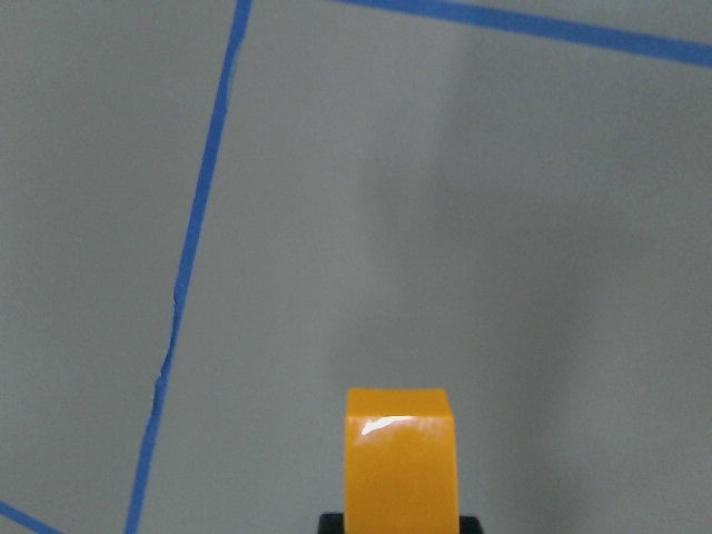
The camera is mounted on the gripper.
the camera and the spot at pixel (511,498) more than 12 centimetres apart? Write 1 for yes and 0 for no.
1
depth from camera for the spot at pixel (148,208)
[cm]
33.0
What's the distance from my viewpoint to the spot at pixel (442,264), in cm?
28.4
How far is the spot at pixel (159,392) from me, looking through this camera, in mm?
338
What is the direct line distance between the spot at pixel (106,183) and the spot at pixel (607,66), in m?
0.304
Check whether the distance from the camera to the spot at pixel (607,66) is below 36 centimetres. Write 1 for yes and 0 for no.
1
